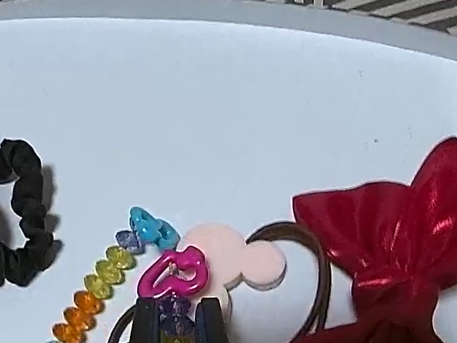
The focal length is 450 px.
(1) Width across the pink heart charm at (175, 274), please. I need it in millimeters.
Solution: roughly 15 millimeters
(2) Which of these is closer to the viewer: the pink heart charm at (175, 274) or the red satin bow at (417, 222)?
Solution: It's the red satin bow.
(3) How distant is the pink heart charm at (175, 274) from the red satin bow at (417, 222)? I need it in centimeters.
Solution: Roughly 7.9 centimeters in a straight line.
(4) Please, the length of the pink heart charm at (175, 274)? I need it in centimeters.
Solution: 2.1 centimeters or so.
